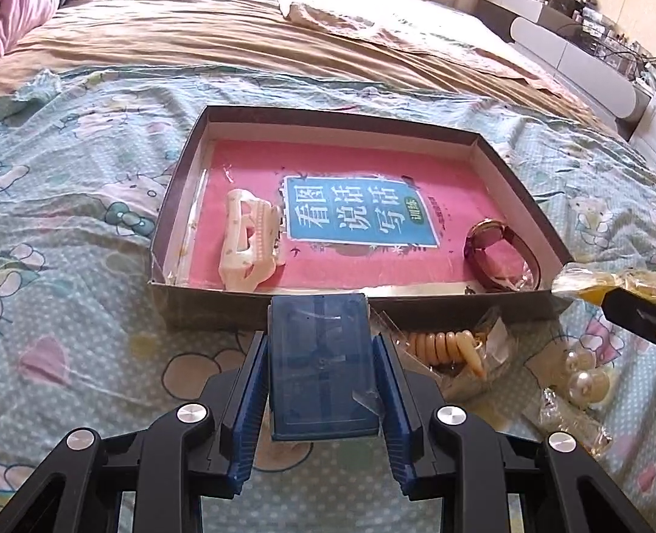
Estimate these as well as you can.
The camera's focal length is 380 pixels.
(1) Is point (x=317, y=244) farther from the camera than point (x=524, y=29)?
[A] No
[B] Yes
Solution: [A]
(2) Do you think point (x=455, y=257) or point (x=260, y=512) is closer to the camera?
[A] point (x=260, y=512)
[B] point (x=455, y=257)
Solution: [A]
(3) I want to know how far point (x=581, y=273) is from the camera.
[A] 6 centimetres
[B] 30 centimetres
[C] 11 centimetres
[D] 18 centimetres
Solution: [D]
